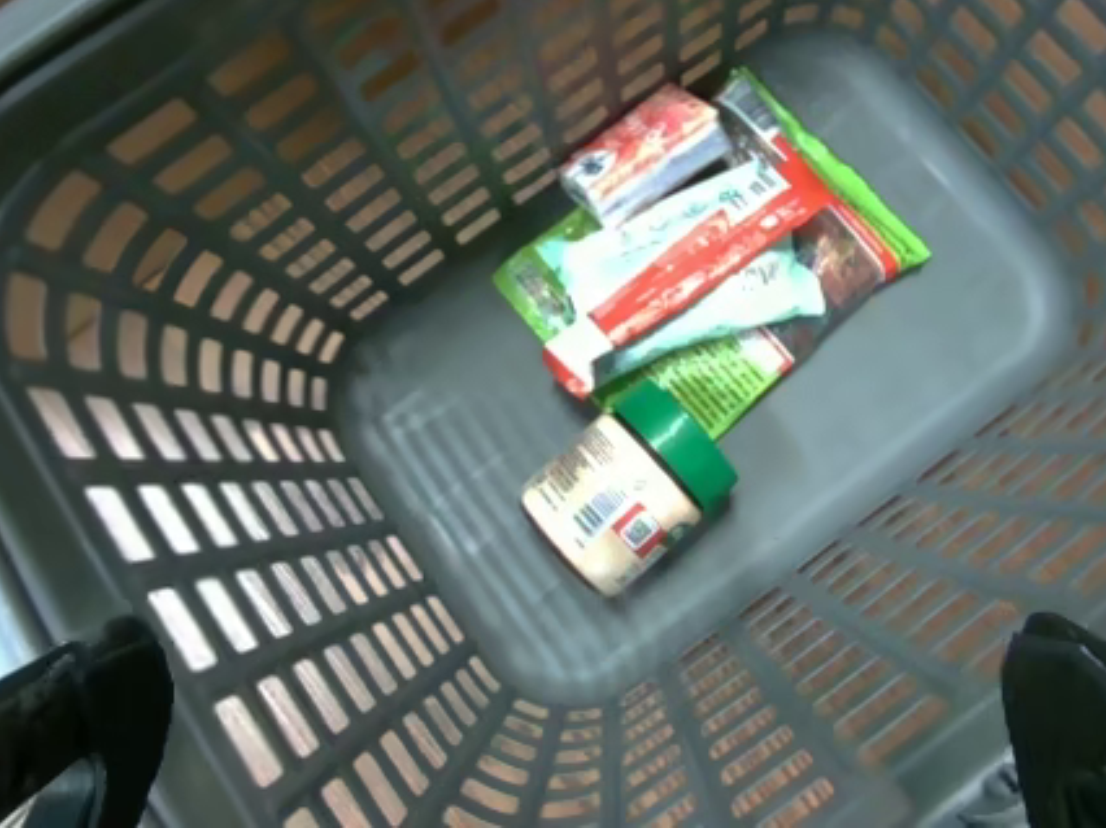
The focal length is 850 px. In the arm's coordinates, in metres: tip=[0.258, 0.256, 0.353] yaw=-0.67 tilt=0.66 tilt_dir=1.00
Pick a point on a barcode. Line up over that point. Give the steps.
Barcode: pixel (598, 512)
Going straight down, the gripper lands at: (636, 565)
Offset right in the picture ≈ -0.017 m
Offset up in the picture ≈ 0.023 m
Picture right, in the arm's axes = (cos(yaw), sin(yaw)) = (cos(-0.67), sin(-0.67)) = (0.784, -0.621)
Picture up, in the arm's axes = (-sin(yaw), cos(yaw)) = (0.621, 0.784)
Move = offset right × picture right + offset up × picture up = -0.017 × (0.784, -0.621) + 0.023 × (0.621, 0.784) = (0.001, 0.029) m
New position = tip + move = (0.258, 0.256) + (0.001, 0.029) = (0.259, 0.285) m
Distance to move = √(0.001² + 0.029²) = 0.029 m
Lined up to begin with (within 0.02 m)? 0.029 ≥ 0.02, so no
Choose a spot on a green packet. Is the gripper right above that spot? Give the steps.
Green packet: pixel (858, 245)
Going straight down, the gripper lands at: (636, 565)
Offset right in the picture ≈ 0.110 m
Offset up in the picture ≈ 0.156 m
Picture right, in the arm's axes = (cos(yaw), sin(yaw)) = (cos(-0.67), sin(-0.67)) = (0.784, -0.621)
Picture up, in the arm's axes = (-sin(yaw), cos(yaw)) = (0.621, 0.784)
Move = offset right × picture right + offset up × picture up = 0.110 × (0.784, -0.621) + 0.156 × (0.621, 0.784) = (0.183, 0.054) m
New position = tip + move = (0.258, 0.256) + (0.183, 0.054) = (0.441, 0.310) m
Distance to move = √(0.183² + 0.054²) = 0.191 m
Lined up (within 0.02 m)? 0.191 ≥ 0.02, so no
